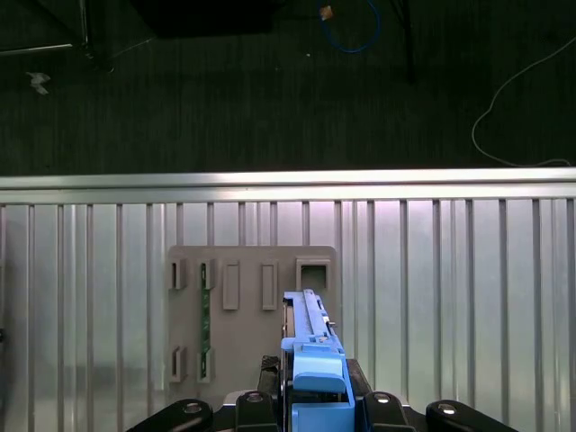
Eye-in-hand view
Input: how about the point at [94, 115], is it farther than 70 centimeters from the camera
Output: yes
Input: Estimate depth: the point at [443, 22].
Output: 48.9 inches.
